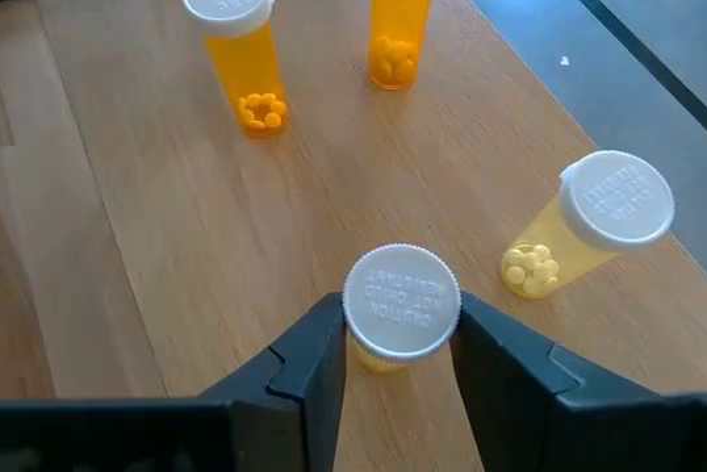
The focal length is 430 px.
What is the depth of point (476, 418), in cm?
8.7
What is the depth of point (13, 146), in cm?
34.4
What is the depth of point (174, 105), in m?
0.186
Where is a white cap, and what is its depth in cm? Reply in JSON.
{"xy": [400, 288], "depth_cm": 9.6}
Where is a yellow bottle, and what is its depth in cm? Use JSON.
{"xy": [607, 216], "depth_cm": 10.2}
